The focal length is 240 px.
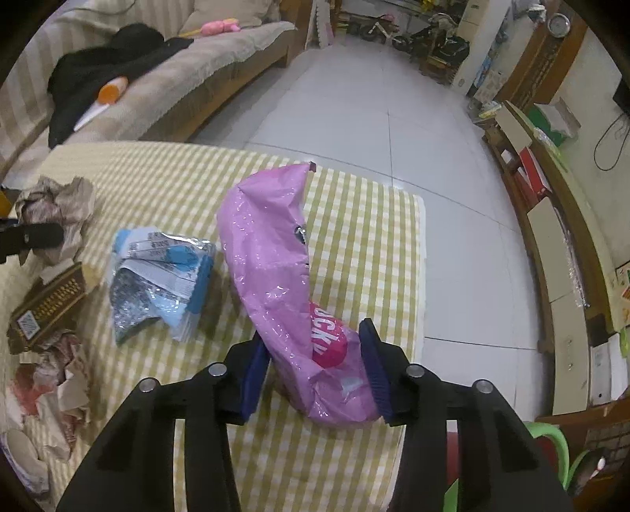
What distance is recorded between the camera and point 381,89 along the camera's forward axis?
4.395 ft

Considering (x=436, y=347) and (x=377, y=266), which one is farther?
(x=436, y=347)

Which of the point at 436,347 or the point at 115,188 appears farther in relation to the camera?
the point at 436,347

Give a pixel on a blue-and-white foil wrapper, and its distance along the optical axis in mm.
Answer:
(165, 276), 103 mm

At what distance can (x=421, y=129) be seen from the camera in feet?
3.739

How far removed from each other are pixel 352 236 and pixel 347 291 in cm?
4.0

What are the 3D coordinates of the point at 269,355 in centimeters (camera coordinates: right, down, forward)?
(-2.1, 4.1, 10.3)

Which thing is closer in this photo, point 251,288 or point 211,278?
point 251,288

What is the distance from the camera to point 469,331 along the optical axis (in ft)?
2.105

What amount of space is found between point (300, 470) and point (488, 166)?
1680 mm

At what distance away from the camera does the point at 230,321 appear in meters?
0.128

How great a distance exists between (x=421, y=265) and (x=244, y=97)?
1332 millimetres

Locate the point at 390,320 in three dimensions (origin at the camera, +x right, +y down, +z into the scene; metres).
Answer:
(0.046, 0.034, 0.143)

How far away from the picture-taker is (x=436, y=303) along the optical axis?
0.668m

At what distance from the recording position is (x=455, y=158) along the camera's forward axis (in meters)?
1.073

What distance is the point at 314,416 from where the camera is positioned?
0.098 m

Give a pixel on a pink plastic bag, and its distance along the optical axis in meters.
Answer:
(276, 256), 0.102 meters

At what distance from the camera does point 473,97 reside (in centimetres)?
177.3

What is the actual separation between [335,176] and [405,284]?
10.2cm

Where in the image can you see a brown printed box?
(43,311)
